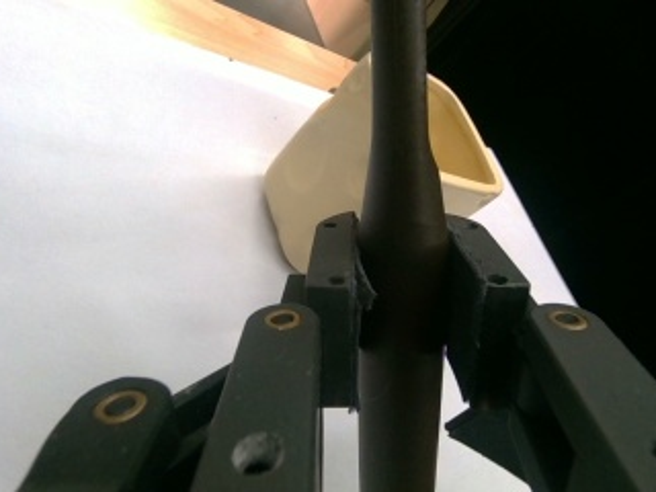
The comb handle at x=400, y=216 lies at a distance from the counter at x=70, y=206 of about 18.1 cm.
Given the comb handle at x=400, y=216 and the cream cup at x=326, y=193, the farther one from the lens is the cream cup.
The distance from point x=312, y=91 to the cream cup at x=326, y=193 is 19.1 cm.
From the lens, the counter at x=70, y=206 is about 21.0 cm away.
The distance from point x=27, y=72 to point x=232, y=312 is 16.0 cm.
